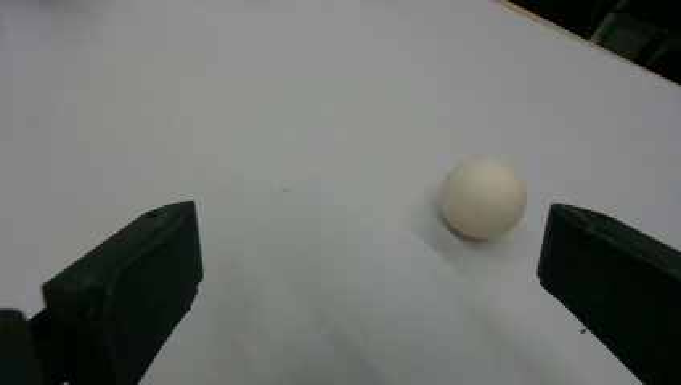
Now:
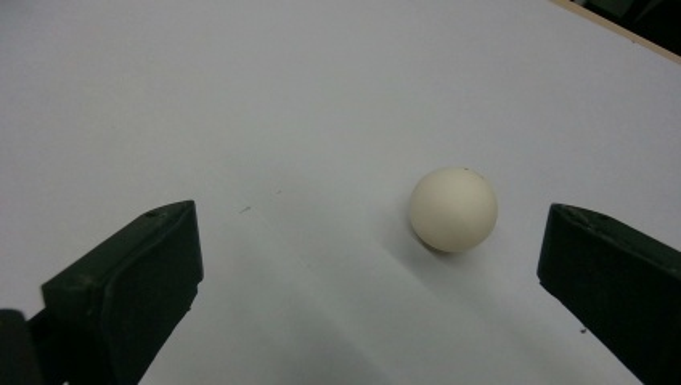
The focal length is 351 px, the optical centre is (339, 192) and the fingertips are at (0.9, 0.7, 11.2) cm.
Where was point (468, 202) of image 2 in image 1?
[498, 191]
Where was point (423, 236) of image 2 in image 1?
[453, 223]
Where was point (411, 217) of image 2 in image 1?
[442, 205]
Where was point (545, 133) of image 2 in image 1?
[562, 140]
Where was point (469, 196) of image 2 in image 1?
[500, 184]
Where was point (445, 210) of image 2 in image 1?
[477, 195]
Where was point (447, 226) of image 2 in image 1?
[478, 213]
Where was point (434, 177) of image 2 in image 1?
[466, 166]
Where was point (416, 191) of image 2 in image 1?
[448, 180]
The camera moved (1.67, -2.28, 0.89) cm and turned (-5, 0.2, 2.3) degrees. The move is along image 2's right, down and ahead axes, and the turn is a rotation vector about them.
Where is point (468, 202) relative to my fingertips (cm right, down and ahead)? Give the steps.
Same point in image 1: (498, 191)
Lens distortion: small
Without the rotation = (498, 191) rotated by (5, -0.2, -2.3) degrees = (497, 154)
Shift in y = 154 - 202 = -48 px
Pixels from centre = 154 - 192 = -38 px
Depth = (focal length × move down - pixels from centre × move ahead) / shift = (351 × (-2.28) - (-38) × 0.89) / (-48) = (-800.28 - (-33.82)) / (-48) = -766.46 / (-48) = 16.0 cm
Right of the camera = (x - centre x) × depth / focal length = (468 - 339) × 16.0 / 351 = 5.9 cm
Down from the camera = (y - centre y) × depth / focal length = (202 - 192) × 16.0 / 351 = 0.5 cm
From the fingertips = (right, down, depth) - fingertips = (5.9, 0.5, 16.0) - (0.9, 0.7, 11.2) = (5.0, -0.2, 4.8) cm
Between the fingers? no
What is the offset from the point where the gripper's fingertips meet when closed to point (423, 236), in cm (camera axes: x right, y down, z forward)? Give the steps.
Same point in image 1: (453, 223)
Lens distortion: small
Without the rotation = (453, 223) rotated by (5, -0.2, -2.3) degrees = (452, 188)
Shift in y = 188 - 236 = -48 px
Pixels from centre = 188 - 192 = -4 px
Depth = (focal length × move down - pixels from centre × move ahead) / shift = (351 × (-2.28) - (-4) × 0.89) / (-48) = (-800.28 - (-3.56)) / (-48) = -796.72 / (-48) = 16.6 cm
Right of the camera = (x - centre x) × depth / focal length = (423 - 339) × 16.6 / 351 = 4.0 cm
Down from the camera = (y - centre y) × depth / focal length = (236 - 192) × 16.6 / 351 = 2.1 cm
From the fingertips = (right, down, depth) - fingertips = (4.0, 2.1, 16.6) - (0.9, 0.7, 11.2) = (3.1, 1.4, 5.4) cm
Between the fingers? no
